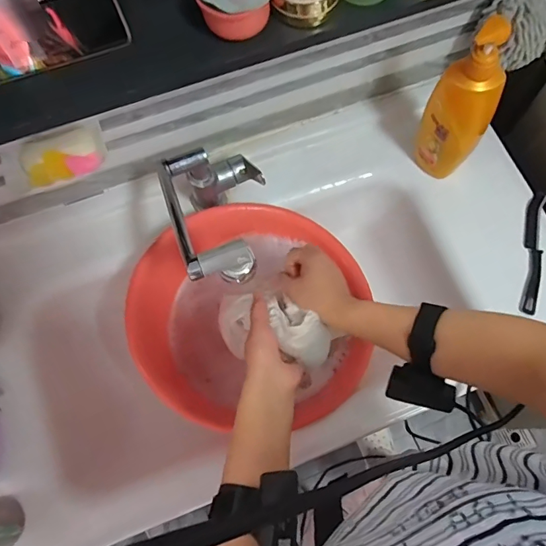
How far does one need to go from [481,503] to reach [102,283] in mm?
690

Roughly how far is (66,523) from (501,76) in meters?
0.857

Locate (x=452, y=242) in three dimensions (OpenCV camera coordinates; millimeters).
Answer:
(311, -51, 732)

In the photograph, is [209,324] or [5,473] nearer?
[5,473]

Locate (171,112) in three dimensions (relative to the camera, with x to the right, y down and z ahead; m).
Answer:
(-0.143, -0.227, 0.645)

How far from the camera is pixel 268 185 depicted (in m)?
0.816

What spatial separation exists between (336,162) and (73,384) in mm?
586

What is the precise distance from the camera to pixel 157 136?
26.78 inches

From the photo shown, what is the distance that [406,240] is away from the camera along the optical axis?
74.7cm

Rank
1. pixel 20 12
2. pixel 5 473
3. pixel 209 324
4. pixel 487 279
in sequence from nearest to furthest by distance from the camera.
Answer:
pixel 20 12
pixel 5 473
pixel 487 279
pixel 209 324

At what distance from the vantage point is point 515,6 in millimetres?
607

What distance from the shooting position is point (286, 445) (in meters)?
0.433

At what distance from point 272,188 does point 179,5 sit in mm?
369

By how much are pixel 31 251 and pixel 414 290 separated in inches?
25.19

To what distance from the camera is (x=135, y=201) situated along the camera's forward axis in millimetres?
771

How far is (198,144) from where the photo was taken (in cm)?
71.6

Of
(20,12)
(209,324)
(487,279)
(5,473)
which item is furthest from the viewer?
(209,324)

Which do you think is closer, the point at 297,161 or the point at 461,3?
the point at 461,3

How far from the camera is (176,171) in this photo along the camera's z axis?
1.930 ft

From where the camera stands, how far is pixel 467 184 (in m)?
0.731

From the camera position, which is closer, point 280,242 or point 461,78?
point 461,78

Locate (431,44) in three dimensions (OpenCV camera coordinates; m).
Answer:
(0.255, -0.364, 0.697)

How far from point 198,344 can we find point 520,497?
21.97 inches
